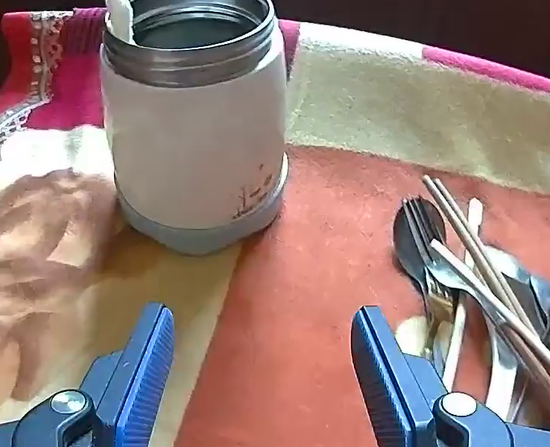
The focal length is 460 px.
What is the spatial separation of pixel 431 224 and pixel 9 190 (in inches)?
11.22

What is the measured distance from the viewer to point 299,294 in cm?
25.3

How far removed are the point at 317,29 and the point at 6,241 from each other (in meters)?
0.268

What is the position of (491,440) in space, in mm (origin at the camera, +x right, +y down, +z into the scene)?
(39, 39, 69)

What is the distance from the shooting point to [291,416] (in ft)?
0.689

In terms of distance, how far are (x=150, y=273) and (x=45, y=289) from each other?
6.4 cm

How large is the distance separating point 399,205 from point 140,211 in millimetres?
163

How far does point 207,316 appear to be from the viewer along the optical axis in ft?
0.787

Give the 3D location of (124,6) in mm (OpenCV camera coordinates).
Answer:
(-63, -92, 172)

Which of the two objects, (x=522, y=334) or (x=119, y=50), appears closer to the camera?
(x=119, y=50)

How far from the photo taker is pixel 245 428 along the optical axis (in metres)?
0.204

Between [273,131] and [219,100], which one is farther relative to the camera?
[273,131]

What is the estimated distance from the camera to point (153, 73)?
0.587 feet

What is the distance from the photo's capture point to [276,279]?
0.257m

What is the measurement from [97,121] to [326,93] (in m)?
0.170

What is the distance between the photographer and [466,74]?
316 millimetres

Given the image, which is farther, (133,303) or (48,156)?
(48,156)

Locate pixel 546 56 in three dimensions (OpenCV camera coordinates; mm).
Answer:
(637, -381, 887)

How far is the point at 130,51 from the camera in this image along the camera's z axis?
0.177 meters

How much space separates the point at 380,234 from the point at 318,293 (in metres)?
0.059

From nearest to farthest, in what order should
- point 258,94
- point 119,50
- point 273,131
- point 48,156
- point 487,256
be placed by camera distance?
1. point 119,50
2. point 258,94
3. point 273,131
4. point 487,256
5. point 48,156

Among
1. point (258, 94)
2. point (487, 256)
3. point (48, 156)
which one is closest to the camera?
point (258, 94)

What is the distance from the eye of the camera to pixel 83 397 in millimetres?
80
